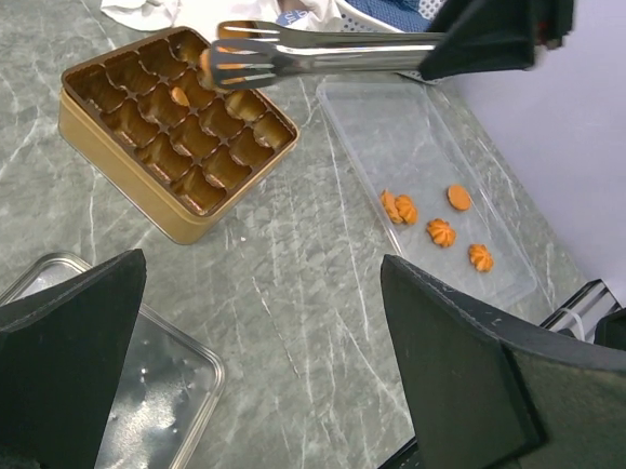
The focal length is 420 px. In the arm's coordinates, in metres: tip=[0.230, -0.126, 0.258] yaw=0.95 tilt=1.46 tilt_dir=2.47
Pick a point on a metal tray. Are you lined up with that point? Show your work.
Metal tray: at (173, 377)
Spot straight below the gripper: (134, 382)
Error right in the picture ≈ 0.031 m
Error up in the picture ≈ 0.007 m
Picture right, in the arm's axes = (cos(yaw), sin(yaw)) = (cos(0.95), sin(0.95)) = (0.582, 0.813)
Picture up, in the arm's axes = (-sin(yaw), cos(yaw)) = (-0.813, 0.582)
Move = error right · picture right + error up · picture up = 0.031 · (0.582, 0.813) + 0.007 · (-0.813, 0.582) = (0.012, 0.029) m
New position = tip + move = (0.230, -0.126) + (0.012, 0.029) = (0.242, -0.097) m
Distance to move = √(0.012² + 0.029²) = 0.031 m
Lined up (within 0.02 m)? 0.031 ≥ 0.02, so no
